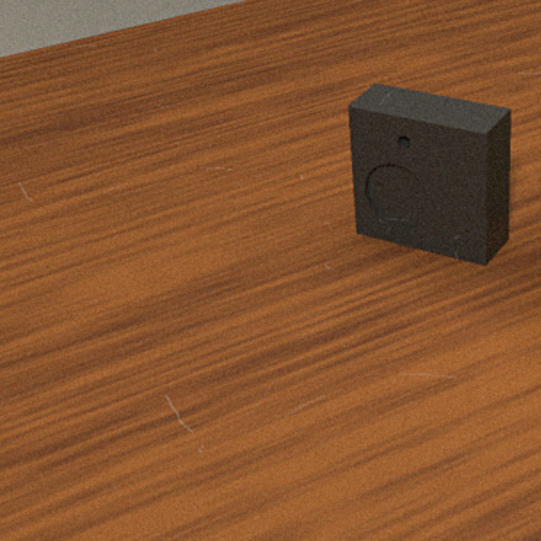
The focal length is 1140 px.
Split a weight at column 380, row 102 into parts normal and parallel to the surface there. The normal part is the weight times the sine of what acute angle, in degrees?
90 deg.
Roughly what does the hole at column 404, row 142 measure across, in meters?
0.006 meters.
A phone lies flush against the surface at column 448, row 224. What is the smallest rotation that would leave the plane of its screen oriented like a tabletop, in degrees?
90 deg.
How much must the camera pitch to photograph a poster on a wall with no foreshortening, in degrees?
33 deg.
